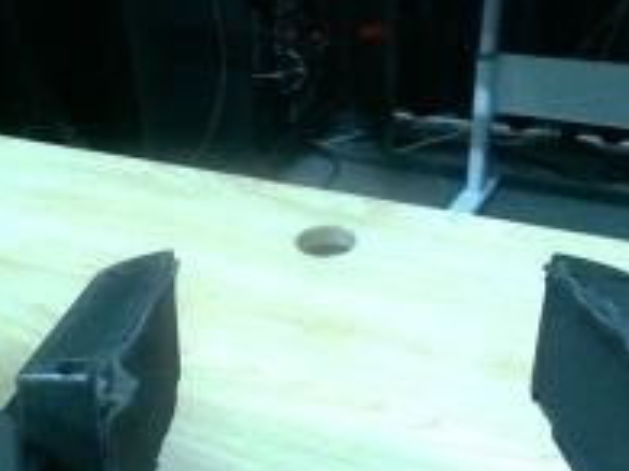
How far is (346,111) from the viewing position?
2.40 m

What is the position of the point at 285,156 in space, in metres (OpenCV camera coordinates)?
(-0.092, -0.240, 2.167)

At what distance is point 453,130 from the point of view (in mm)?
2260

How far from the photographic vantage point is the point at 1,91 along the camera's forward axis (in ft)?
5.49

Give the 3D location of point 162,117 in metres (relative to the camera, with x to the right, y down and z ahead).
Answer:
(-0.380, -0.292, 1.757)

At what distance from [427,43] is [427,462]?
1948mm

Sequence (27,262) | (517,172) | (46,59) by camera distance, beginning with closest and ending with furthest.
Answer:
(27,262) < (46,59) < (517,172)

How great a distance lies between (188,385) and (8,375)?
12.2cm

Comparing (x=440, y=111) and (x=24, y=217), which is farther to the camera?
(x=440, y=111)

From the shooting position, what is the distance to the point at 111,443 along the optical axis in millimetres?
69

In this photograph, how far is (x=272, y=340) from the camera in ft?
1.55

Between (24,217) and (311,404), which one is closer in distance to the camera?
(311,404)

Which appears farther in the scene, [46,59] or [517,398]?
[46,59]

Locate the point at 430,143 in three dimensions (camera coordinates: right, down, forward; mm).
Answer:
(358, -284, 2219)

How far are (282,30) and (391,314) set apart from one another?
5.877ft

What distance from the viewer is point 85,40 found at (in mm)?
1680

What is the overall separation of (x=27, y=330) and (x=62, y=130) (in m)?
1.37

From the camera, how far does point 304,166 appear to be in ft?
7.12

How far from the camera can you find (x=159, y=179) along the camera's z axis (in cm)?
70.5

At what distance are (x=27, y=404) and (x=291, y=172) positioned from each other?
208.8 cm

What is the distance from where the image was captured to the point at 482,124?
5.953 feet

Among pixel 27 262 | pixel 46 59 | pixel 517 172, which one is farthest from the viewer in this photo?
pixel 517 172

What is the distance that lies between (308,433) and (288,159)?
1.82 metres
